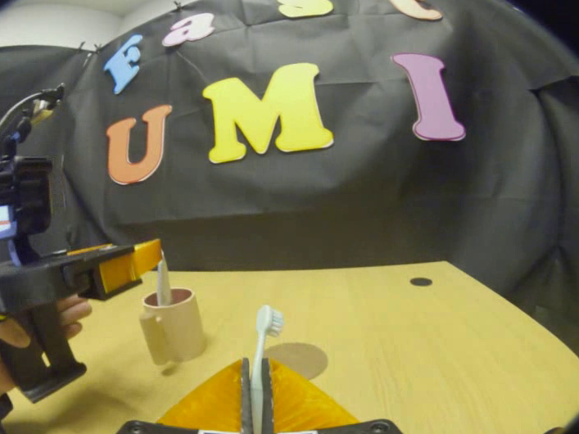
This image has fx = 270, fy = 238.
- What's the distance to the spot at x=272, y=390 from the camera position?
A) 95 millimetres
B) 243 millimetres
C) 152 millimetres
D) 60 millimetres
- A) 95 millimetres
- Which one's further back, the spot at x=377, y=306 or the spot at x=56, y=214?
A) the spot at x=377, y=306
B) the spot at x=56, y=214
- B) the spot at x=56, y=214
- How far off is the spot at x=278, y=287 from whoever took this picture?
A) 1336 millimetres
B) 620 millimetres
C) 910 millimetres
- B) 620 millimetres
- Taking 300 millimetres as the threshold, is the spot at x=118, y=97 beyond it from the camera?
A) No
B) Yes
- B) Yes
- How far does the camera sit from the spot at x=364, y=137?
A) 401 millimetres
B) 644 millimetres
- B) 644 millimetres
